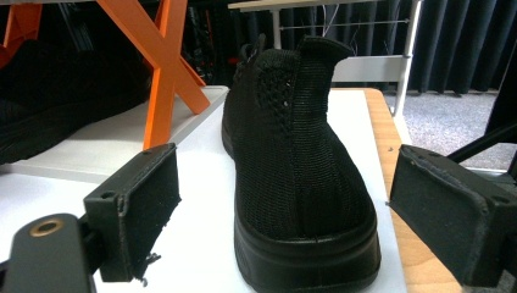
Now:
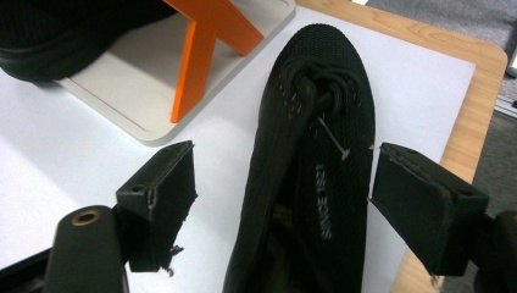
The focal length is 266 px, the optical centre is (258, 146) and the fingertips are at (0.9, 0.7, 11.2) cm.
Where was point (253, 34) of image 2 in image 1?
[202, 97]
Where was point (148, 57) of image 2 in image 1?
[112, 132]
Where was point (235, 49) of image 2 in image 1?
[190, 107]
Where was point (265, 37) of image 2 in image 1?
[211, 103]
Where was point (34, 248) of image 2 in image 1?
out of view
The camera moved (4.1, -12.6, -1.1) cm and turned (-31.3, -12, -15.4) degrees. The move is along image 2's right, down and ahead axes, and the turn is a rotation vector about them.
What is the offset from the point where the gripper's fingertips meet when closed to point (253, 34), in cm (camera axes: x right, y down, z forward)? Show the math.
In image 1: (202, 97)
Lens distortion: small
Corrected for the turn = (202, 97) rotated by (31.3, 12, 15.4) degrees = (294, -98)
Disparity in y = -98 − 34 = -132 px
Pixels from centre = -98 − 146 = -244 px
Depth = (focal length × move down − pixels from centre × move ahead) ÷ disparity = (266 × (-12.6) − (-244) × (-1.1)) ÷ (-132) = (-3351.6 − 268.4) ÷ (-132) = -3620 ÷ (-132) = 27.4 cm
Right of the camera = (x − centre x) × depth ÷ focal length = (253 − 258) × 27.4 ÷ 266 = -0.5 cm
Down from the camera = (y − centre y) × depth ÷ focal length = (34 − 146) × 27.4 ÷ 266 = -11.5 cm
Offset = (right, down, depth) − fingertips = (-0.5, -11.5, 27.4) − (0.9, 0.7, 11.2) = (-1.4, -12.2, 16.2) cm
Would closing now pinch that exact spot? no
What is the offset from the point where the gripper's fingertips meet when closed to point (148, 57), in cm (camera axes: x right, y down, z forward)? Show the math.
In image 1: (112, 132)
Lens distortion: small
Corrected for the turn = (112, 132) rotated by (31.3, 12, 15.4) degrees = (185, -65)
Disparity in y = -65 − 57 = -122 px
Pixels from centre = -65 − 146 = -211 px
Depth = (focal length × move down − pixels from centre × move ahead) ÷ disparity = (266 × (-12.6) − (-211) × (-1.1)) ÷ (-122) = (-3351.6 − 232.1) ÷ (-122) = -3583.7 ÷ (-122) = 29.4 cm
Right of the camera = (x − centre x) × depth ÷ focal length = (148 − 258) × 29.4 ÷ 266 = -12.2 cm
Down from the camera = (y − centre y) × depth ÷ focal length = (57 − 146) × 29.4 ÷ 266 = -9.8 cm
Offset = (right, down, depth) − fingertips = (-12.2, -9.8, 29.4) − (0.9, 0.7, 11.2) = (-13.1, -10.5, 18.2) cm
Would closing now pinch that exact spot? no
